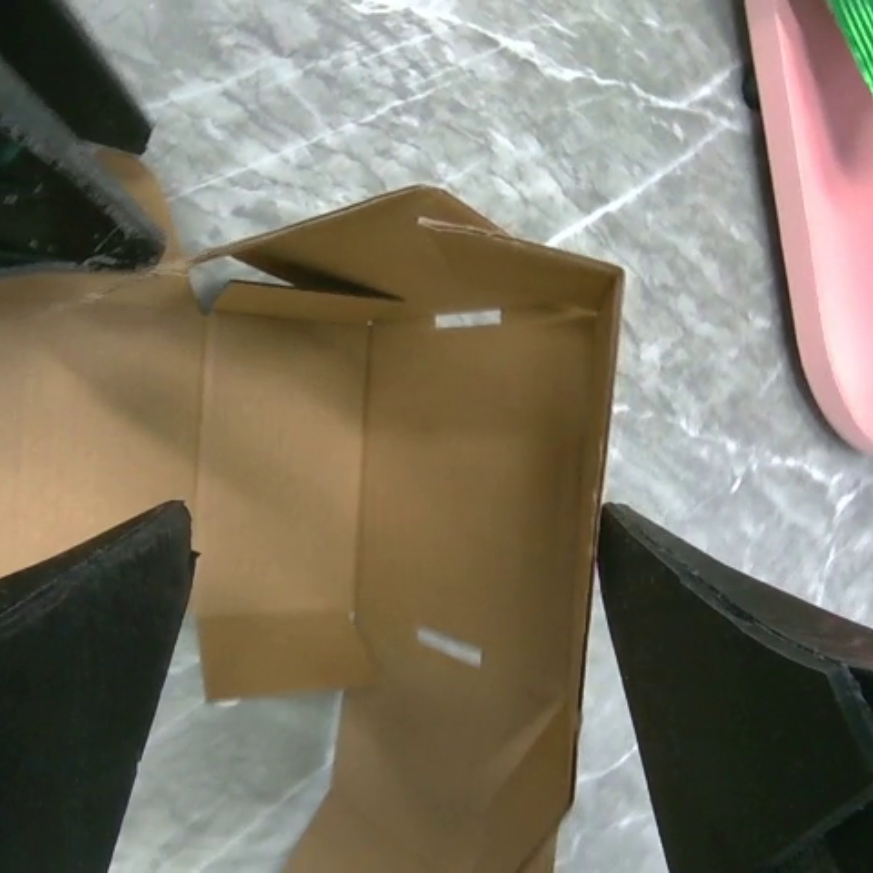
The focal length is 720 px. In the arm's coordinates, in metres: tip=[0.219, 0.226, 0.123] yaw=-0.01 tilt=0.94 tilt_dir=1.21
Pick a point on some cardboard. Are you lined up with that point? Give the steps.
Cardboard: pixel (386, 455)
Going straight down, the gripper lands at: (266, 478)
Offset right in the image: about 0.039 m
Offset up in the image: about 0.008 m
Image right, in the arm's axes = (cos(yaw), sin(yaw)) = (cos(-0.01), sin(-0.01)) = (1.000, -0.010)
Image up, in the arm's axes = (-sin(yaw), cos(yaw)) = (0.010, 1.000)
Move = offset right * image right + offset up * image up = 0.039 * (1.000, -0.010) + 0.008 * (0.010, 1.000) = (0.039, 0.008) m
New position = tip + move = (0.219, 0.226) + (0.039, 0.008) = (0.258, 0.234) m
Length of the move = sqrt(0.039^2 + 0.008^2) = 0.040 m
Lined up (within 0.02 m)? 0.040 >= 0.02, so no
